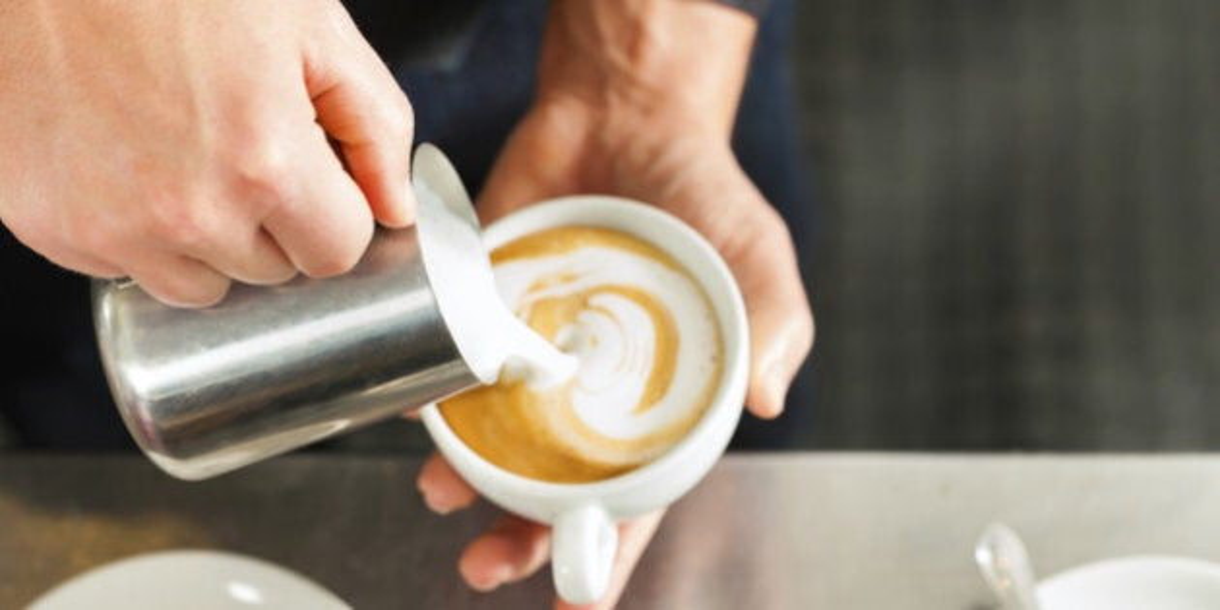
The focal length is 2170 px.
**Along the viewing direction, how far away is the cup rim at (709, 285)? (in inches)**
26.0

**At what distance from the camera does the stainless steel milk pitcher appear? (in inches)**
22.6

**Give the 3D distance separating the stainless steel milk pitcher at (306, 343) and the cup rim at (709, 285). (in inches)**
5.5

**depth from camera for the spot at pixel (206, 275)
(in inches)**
22.2

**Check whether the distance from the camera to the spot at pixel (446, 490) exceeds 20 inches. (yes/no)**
Yes.

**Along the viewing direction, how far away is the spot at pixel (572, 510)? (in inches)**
24.4

